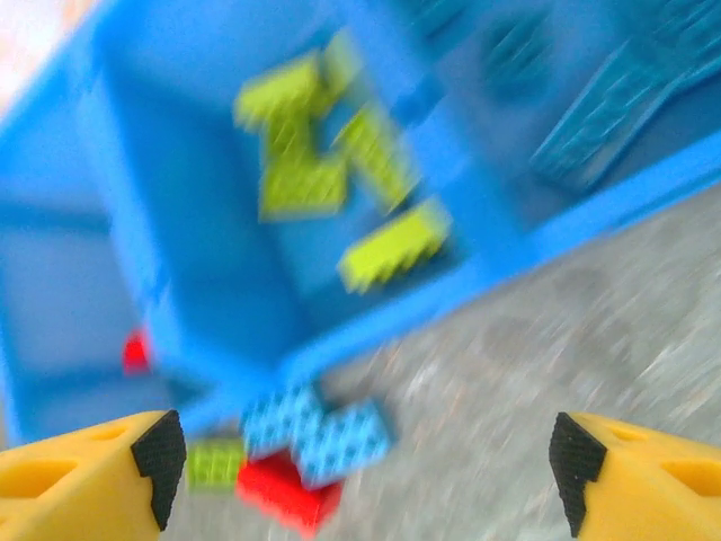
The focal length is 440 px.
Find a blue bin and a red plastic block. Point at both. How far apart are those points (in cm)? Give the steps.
Blue bin: at (241, 301), depth ≈ 25.6 cm
Red plastic block: at (268, 481), depth ≈ 28.2 cm
Difference across the image ≈ 11.8 cm
Depth difference = 28.2 − 25.6 = 2.6 cm
Distance = √(difference across the image² + depth difference²) = √(11.8² + 2.6²) = 12.1 cm
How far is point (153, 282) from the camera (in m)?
0.217
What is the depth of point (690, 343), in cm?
21.3
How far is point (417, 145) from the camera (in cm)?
16.0
